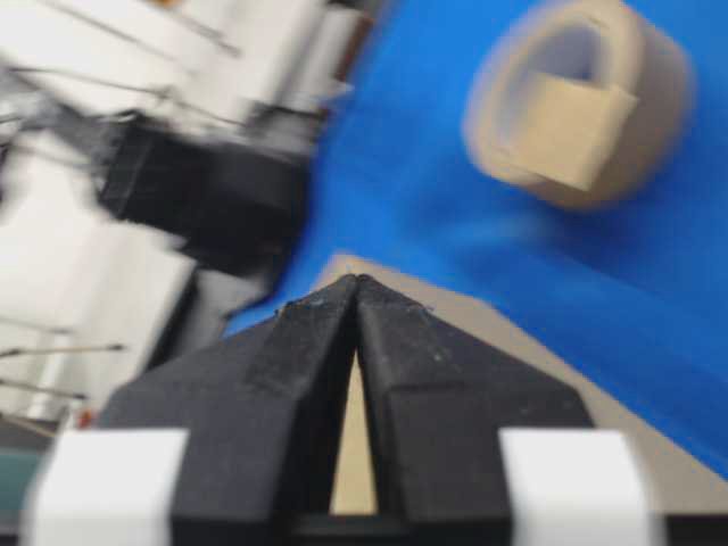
- which one is more distant the spot at pixel (644, 193) or the spot at pixel (27, 41)
= spot at pixel (27, 41)
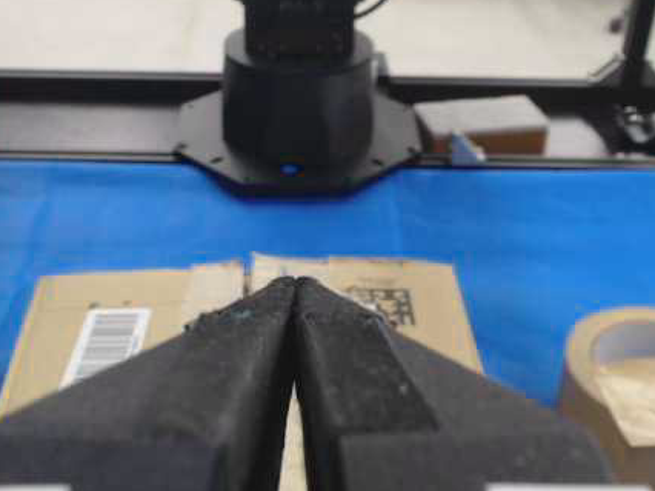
- which one is more distant the spot at pixel (205, 422) or the spot at pixel (606, 257)
= spot at pixel (606, 257)
